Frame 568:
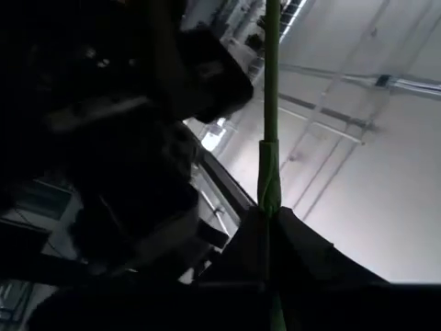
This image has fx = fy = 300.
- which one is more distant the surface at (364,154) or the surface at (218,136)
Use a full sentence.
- Of the pair the surface at (364,154) and the surface at (218,136), the one farther out is the surface at (218,136).
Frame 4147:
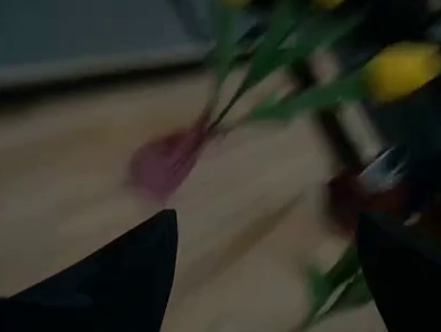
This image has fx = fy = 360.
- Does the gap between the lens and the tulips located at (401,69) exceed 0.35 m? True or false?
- false
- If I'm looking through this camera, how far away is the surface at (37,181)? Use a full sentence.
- Seen from the camera, the surface at (37,181) lies at a depth of 0.38 m.
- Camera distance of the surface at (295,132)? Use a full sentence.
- The depth of the surface at (295,132) is 0.67 m.
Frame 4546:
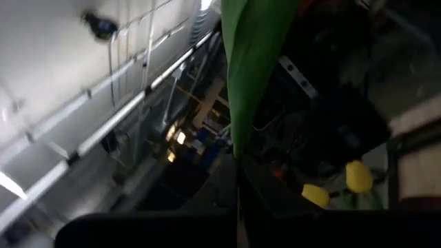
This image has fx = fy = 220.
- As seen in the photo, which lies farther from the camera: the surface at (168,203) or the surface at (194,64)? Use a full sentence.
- Comparing the surface at (168,203) with the surface at (194,64), the object at greater depth is the surface at (194,64).
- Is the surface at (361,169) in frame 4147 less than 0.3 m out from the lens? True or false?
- false
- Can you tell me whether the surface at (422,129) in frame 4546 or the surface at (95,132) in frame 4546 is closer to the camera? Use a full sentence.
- From the camera's viewpoint, the closer of the surface at (422,129) in frame 4546 and the surface at (95,132) in frame 4546 is the surface at (422,129) in frame 4546.
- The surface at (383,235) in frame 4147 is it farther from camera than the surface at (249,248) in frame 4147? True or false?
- false
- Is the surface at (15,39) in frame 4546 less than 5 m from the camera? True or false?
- true
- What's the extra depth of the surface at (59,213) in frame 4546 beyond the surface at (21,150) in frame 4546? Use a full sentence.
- Along the optical axis, the surface at (59,213) in frame 4546 is offset behind the surface at (21,150) in frame 4546 by 1.15 m.
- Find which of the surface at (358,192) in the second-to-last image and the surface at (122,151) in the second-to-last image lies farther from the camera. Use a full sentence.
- Of the surface at (358,192) in the second-to-last image and the surface at (122,151) in the second-to-last image, the one with the larger depth is the surface at (358,192) in the second-to-last image.
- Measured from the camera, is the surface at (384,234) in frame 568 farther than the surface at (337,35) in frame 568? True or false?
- false
